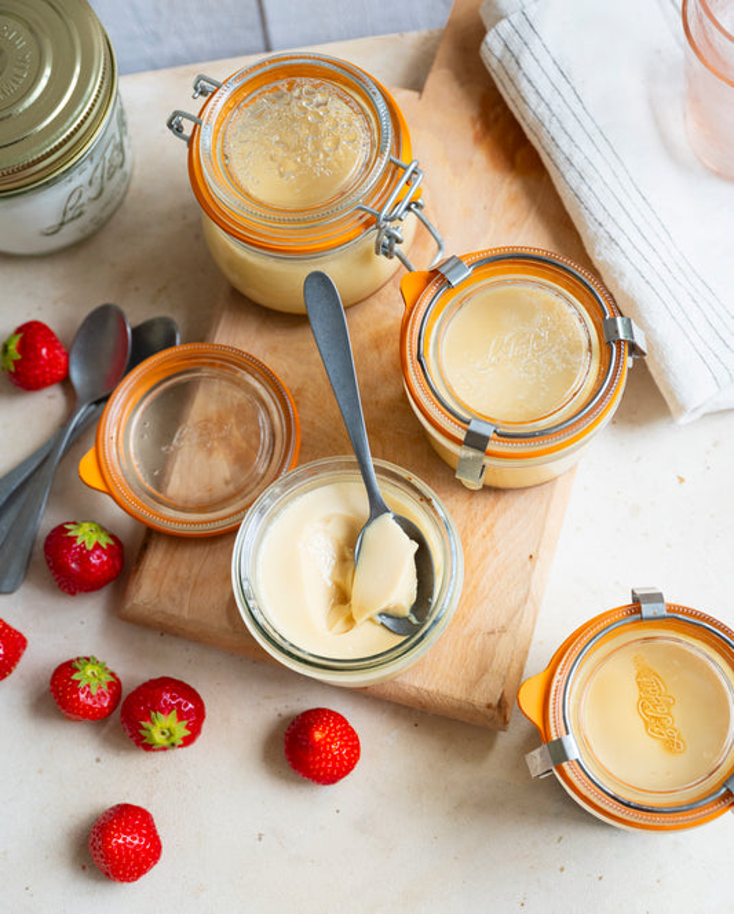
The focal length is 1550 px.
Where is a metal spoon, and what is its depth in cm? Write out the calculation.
Position in the image: (355, 430)
Endpoints: (311, 273), (419, 622)
Size in the image = √((419 − 311)² + (622 − 273)²) = 365 px
Actual size ≈ 15.2 cm
Depth = focal length × actual size ÷ size in the image = 1550 × 15.2 ÷ 365 = 64.5 cm
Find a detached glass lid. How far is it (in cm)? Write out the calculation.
Position in the image: (193, 439)
Endpoints: (94, 486), (284, 390)
Size in the image = √((284 − 94)² + (486 − 390)²) = 213 px
Actual size ≈ 9.5 cm
Depth = focal length × actual size ÷ size in the image = 1550 × 9.5 ÷ 213 = 69.1 cm
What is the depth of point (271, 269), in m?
0.66
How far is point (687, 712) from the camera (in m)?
0.63
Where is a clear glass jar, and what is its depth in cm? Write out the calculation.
Position in the image: (303, 178)
Endpoints: (245, 68), (364, 296)
Size in the image = √((364 − 245)² + (296 − 68)²) = 257 px
Actual size ≈ 10.8 cm
Depth = focal length × actual size ÷ size in the image = 1550 × 10.8 ÷ 257 = 65.1 cm
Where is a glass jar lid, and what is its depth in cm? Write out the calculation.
Position in the image: (511, 350)
Endpoints: (404, 320), (624, 380)
Size in the image = √((624 − 404)² + (380 − 320)²) = 228 px
Actual size ≈ 9.4 cm
Depth = focal length × actual size ÷ size in the image = 1550 × 9.4 ÷ 228 = 63.9 cm
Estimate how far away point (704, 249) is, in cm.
69.0
